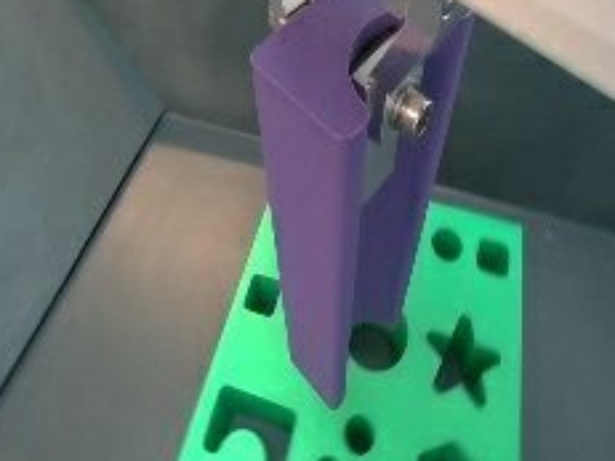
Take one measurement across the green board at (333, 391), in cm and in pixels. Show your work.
Physical span ≈ 23.6 cm
Endpoints: (203, 391), (520, 391)
Span in pixels = 520 − 203 = 317 px
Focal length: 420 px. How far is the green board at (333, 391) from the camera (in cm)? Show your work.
Depth = focal length × physical span / span in pixels = 420 × 23.6 / 317 = 31.3 cm
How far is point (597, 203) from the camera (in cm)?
40.8
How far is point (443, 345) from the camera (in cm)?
33.4
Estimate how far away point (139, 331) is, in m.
0.396
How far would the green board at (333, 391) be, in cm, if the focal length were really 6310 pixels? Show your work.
Depth = focal length × physical span / span in pixels = 6310 × 23.6 / 317 = 469.8 cm
